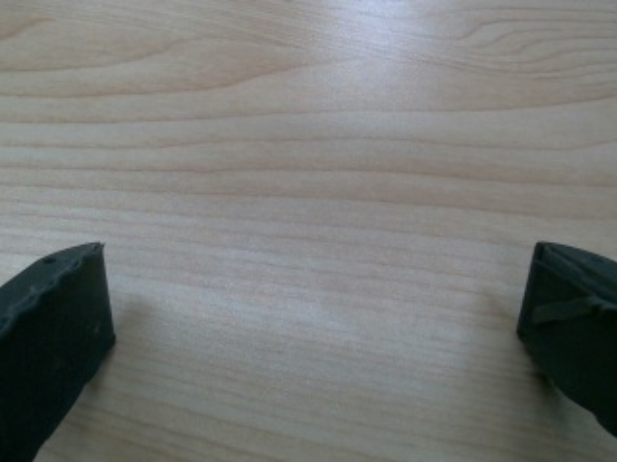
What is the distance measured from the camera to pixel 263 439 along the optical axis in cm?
10.0

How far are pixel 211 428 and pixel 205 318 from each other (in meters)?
0.03

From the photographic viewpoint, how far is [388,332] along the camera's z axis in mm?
112

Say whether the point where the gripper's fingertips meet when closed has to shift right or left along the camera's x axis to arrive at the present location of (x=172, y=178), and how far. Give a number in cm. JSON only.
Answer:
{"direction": "left", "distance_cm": 4.3}

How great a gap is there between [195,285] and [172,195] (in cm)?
3.0

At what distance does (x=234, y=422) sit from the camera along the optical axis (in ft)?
0.33

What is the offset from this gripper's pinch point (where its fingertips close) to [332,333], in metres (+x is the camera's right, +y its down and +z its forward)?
(0.005, 0.021, -0.002)

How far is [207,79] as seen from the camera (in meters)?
0.15

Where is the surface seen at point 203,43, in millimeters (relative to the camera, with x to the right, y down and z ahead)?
(-40, -71, 155)

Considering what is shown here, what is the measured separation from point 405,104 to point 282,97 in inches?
1.66

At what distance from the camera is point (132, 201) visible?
125mm

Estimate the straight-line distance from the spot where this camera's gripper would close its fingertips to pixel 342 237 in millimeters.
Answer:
14

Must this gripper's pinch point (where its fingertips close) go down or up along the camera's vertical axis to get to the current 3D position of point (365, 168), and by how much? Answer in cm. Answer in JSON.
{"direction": "up", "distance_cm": 2.6}

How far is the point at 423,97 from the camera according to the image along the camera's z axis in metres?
0.15

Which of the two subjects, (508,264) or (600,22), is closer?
(508,264)

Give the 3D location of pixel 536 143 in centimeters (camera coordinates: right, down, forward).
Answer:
(7.4, -2.8, 14.0)

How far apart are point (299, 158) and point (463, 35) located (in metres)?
0.08

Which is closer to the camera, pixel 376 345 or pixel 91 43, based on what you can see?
pixel 376 345

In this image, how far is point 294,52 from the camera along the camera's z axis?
15.4 cm

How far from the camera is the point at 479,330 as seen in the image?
114mm

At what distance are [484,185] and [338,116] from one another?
51mm

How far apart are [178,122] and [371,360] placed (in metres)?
0.10

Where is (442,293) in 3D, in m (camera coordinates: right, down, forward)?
(0.036, 0.017, 0.117)

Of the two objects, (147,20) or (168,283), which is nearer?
(168,283)

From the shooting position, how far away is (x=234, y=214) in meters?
0.12
